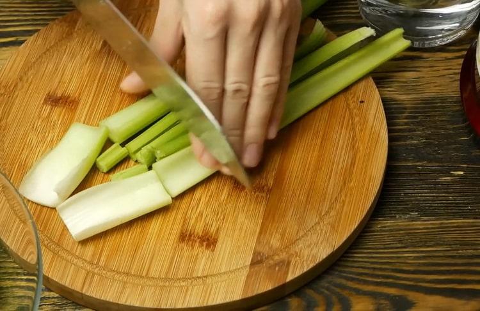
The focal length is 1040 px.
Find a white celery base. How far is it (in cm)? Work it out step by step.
Position in the image: (112, 205)
Endpoints: (63, 221), (163, 187)
Apparent size = sqrt((163 - 63)^2 + (221 - 187)^2) = 106 px
True size ≈ 6.4 cm
Depth = focal length * true size / apparent size = 1040 * 6.4 / 106 = 62.8 cm
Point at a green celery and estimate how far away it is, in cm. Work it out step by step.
Position in the image: (294, 105)
Endpoints: (162, 182), (402, 38)
Apparent size = sqrt((402 - 162)^2 + (182 - 38)^2) = 280 px
True size ≈ 18.3 cm
Depth = focal length * true size / apparent size = 1040 * 18.3 / 280 = 68.0 cm
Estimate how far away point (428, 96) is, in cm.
70.1
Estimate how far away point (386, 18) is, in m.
0.73
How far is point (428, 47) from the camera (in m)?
0.73
